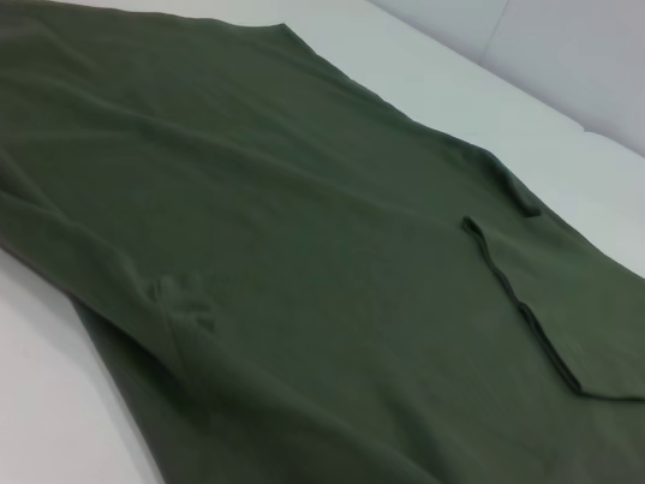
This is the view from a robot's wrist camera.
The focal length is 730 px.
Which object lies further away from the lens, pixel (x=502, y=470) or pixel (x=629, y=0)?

pixel (x=629, y=0)

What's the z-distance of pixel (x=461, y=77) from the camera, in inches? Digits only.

37.7

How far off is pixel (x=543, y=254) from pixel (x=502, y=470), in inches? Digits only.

9.2

